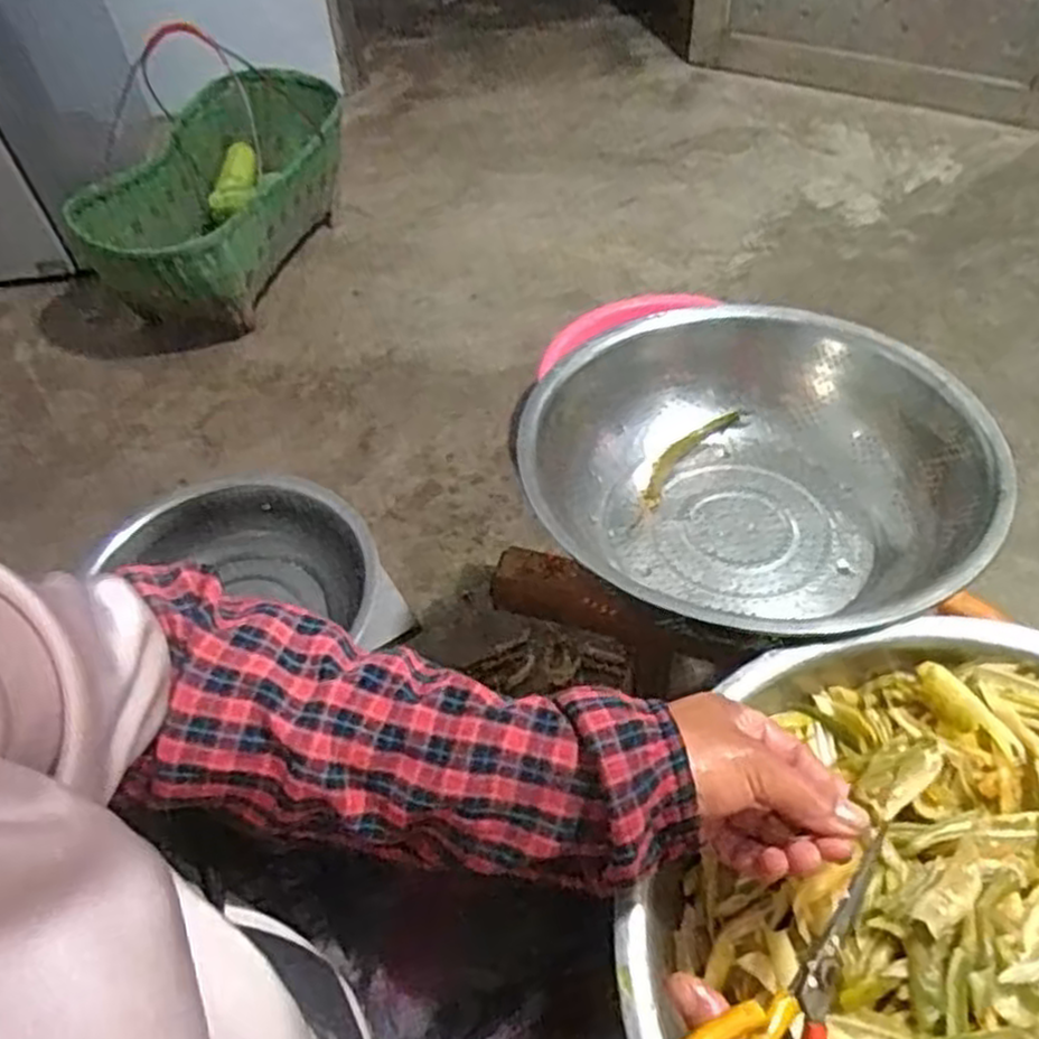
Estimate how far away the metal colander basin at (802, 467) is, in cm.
65.3
